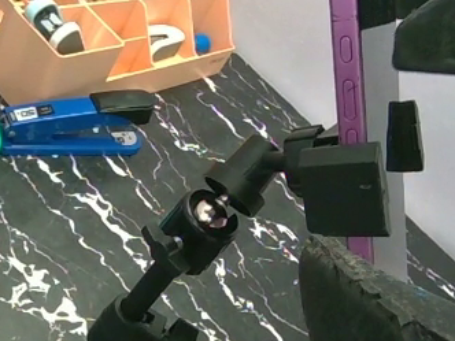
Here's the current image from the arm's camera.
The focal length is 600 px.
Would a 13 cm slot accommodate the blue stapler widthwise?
Yes
